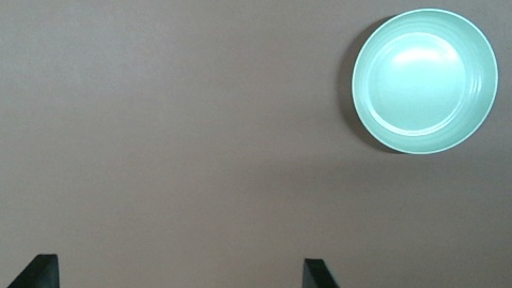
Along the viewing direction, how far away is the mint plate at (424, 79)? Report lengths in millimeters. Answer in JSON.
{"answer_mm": 587}
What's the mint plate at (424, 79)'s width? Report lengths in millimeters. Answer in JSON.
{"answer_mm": 200}
